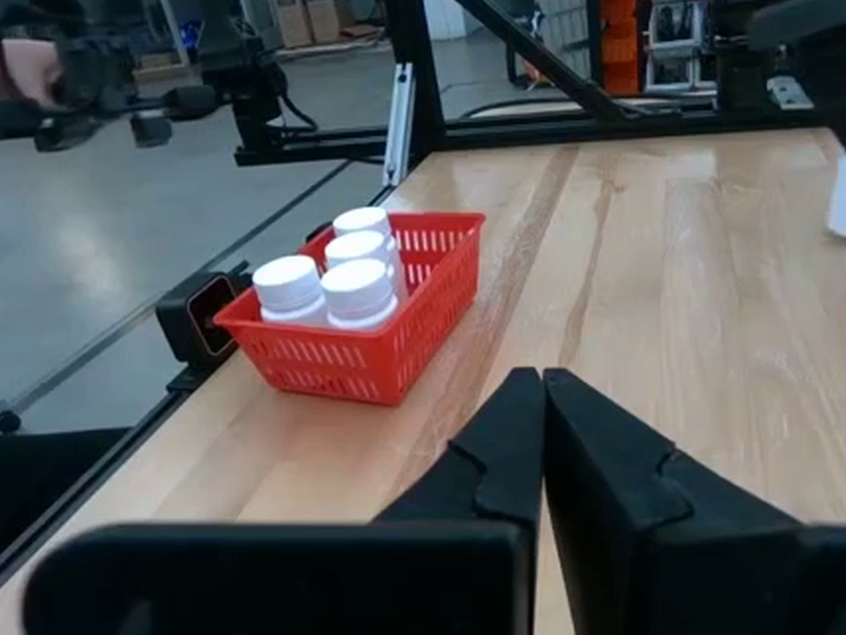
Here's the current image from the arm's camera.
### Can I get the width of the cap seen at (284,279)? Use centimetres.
around 3.3 centimetres

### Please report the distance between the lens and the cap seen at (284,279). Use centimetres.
around 34.8 centimetres

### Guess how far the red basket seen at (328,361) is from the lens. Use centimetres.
around 34.7 centimetres

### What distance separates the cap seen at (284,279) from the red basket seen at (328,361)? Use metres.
around 0.051 metres

